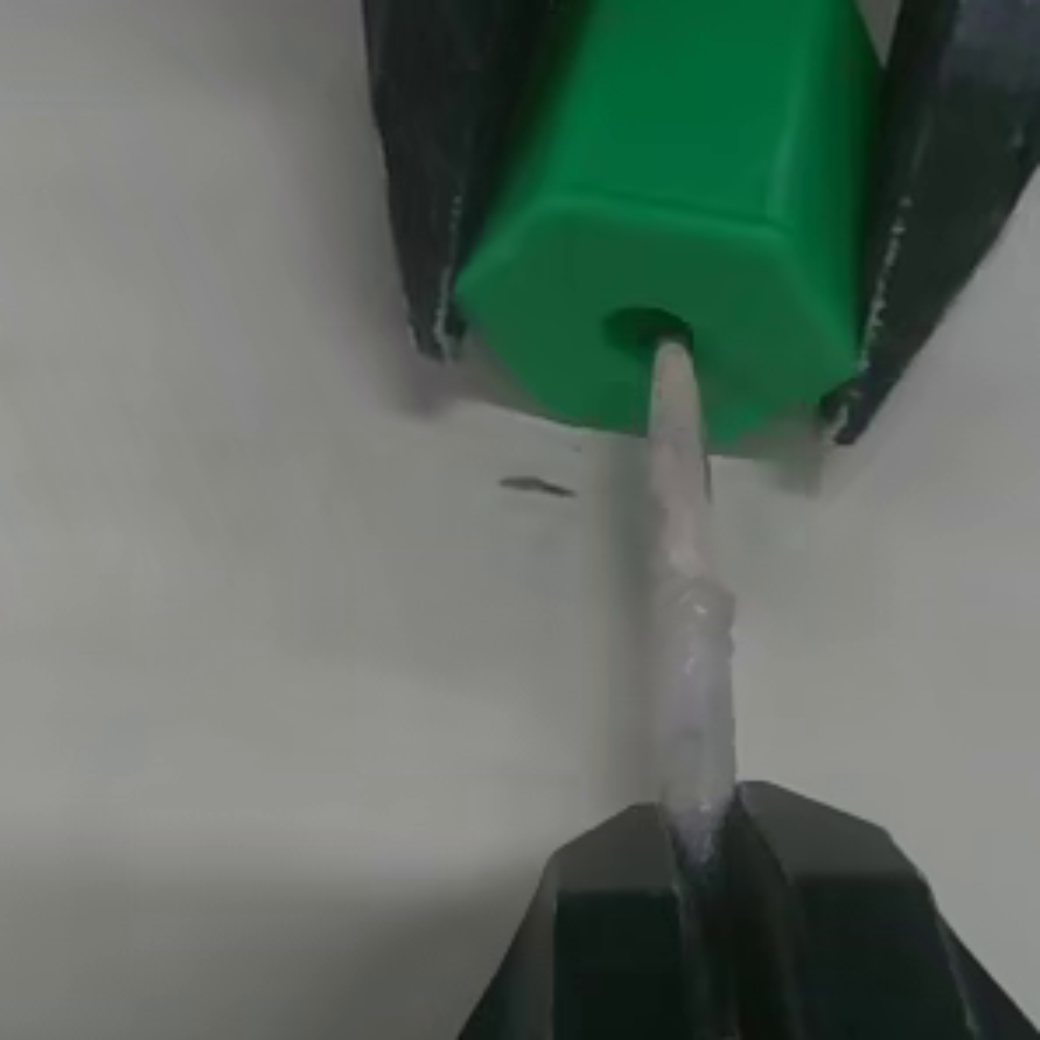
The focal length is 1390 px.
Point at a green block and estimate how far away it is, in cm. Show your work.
Position in the image: (688, 183)
Endpoints: (514, 151), (863, 208)
Span in pixels = sqrt((863 - 514)^2 + (208 - 151)^2) = 354 px
True span: about 2.6 cm
Depth = focal length * true span / span in pixels = 1390 * 2.6 / 354 = 10.2 cm
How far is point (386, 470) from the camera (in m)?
0.115
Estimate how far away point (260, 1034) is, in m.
0.099
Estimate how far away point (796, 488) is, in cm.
11.8
